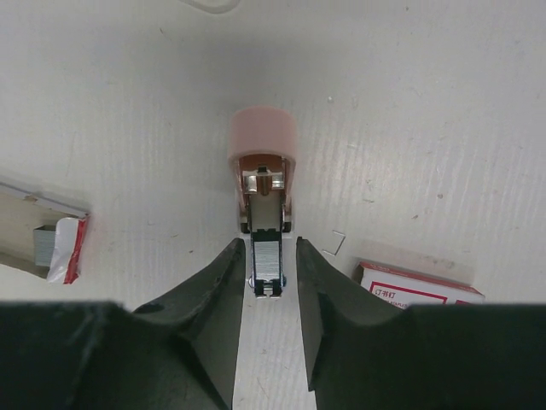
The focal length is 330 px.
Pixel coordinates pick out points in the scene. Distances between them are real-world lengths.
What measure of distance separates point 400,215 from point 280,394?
4.96 inches

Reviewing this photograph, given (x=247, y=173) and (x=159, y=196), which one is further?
(x=159, y=196)

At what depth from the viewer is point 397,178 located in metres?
0.171

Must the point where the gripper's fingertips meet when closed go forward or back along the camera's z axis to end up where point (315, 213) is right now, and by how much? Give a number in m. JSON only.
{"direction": "forward", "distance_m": 0.025}

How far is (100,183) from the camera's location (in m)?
0.170

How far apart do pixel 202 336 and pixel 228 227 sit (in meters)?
0.116

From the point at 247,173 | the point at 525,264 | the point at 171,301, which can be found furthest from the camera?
the point at 525,264

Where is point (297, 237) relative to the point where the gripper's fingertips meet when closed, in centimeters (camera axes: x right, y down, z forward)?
(1.4, -0.2, 2.7)

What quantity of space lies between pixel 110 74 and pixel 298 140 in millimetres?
97

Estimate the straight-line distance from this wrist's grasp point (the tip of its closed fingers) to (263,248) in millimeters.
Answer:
9

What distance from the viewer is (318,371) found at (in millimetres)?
83

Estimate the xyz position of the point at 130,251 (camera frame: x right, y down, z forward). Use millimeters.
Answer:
(-77, 24, 178)

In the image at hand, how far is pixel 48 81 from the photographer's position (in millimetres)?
159

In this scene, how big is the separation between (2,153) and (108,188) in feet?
0.181

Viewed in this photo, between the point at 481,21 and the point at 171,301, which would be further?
the point at 481,21

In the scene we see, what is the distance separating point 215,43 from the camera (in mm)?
157

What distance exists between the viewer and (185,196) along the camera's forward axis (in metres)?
0.172

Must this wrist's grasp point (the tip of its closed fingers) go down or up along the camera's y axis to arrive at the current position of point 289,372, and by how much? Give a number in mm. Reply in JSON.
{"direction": "down", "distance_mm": 79}

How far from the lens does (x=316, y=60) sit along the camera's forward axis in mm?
159

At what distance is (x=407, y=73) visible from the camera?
0.527ft

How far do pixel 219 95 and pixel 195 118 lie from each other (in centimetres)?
1.6

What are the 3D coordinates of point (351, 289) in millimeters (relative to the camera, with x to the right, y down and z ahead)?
(21, 22, 90)

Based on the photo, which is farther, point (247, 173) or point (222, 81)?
point (222, 81)

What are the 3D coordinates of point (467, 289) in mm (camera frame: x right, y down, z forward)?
(102, 44, 174)

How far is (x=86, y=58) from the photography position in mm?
158

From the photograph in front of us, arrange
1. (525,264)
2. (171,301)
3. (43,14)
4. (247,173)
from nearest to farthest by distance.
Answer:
1. (171,301)
2. (247,173)
3. (43,14)
4. (525,264)
